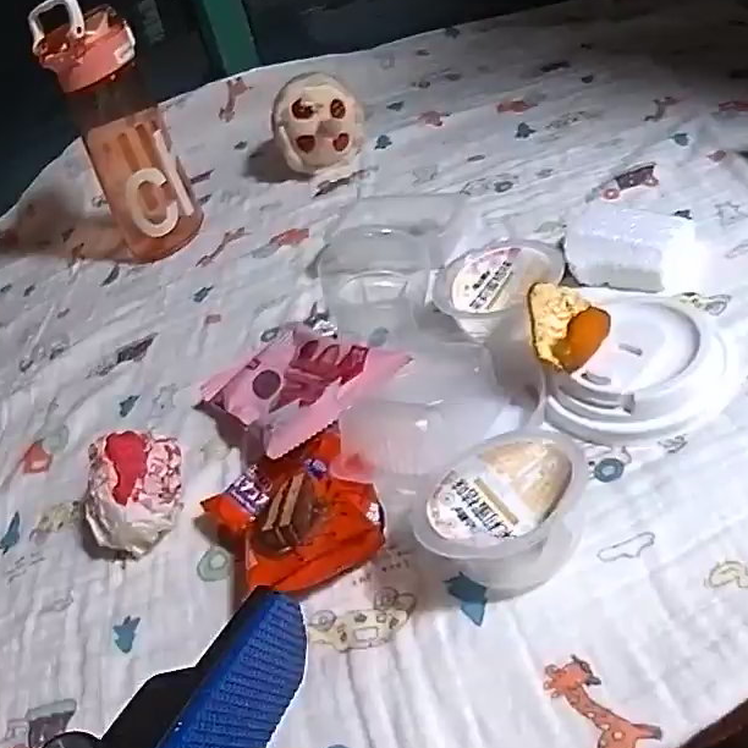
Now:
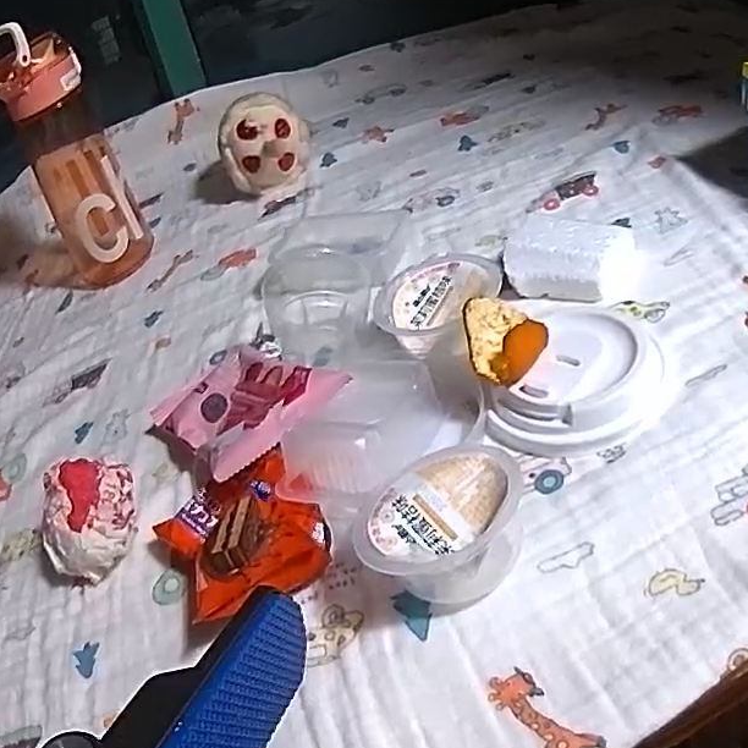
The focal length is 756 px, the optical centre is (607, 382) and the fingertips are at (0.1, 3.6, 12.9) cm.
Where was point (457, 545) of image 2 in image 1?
[519, 531]
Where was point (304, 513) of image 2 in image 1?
[359, 493]
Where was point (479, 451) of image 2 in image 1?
[541, 437]
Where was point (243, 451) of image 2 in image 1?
[298, 428]
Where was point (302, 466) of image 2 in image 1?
[359, 445]
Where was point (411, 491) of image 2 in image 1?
[472, 475]
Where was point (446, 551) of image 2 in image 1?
[507, 536]
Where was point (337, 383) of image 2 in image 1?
[397, 363]
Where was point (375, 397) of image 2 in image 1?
[435, 379]
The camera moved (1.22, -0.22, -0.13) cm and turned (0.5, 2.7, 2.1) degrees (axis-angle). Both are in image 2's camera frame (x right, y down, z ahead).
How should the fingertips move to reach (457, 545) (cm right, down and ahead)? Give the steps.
In image 1: (519, 531)
Lens distortion: too large to triangulate
Depth by eye ≈ 27.0 cm
Right of the camera ≈ -5.5 cm
Down from the camera ≈ 6.0 cm
Offset = (right, down, depth) − fingertips = (-5.5, 6.0, 27.0) − (0.1, 3.6, 12.9) = (-5.6, 2.4, 14.1) cm
Would the fingertips close on that exact spot? no
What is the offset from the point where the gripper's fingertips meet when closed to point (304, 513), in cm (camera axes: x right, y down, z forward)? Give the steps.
In image 1: (359, 493)
Lens distortion: too large to triangulate
Depth by eye ≈ 30.2 cm
Right of the camera ≈ -13.0 cm
Down from the camera ≈ 5.6 cm
Offset = (right, down, depth) − fingertips = (-13.0, 5.6, 30.2) − (0.1, 3.6, 12.9) = (-13.1, 2.0, 17.3) cm
Would the fingertips close on that exact spot? no
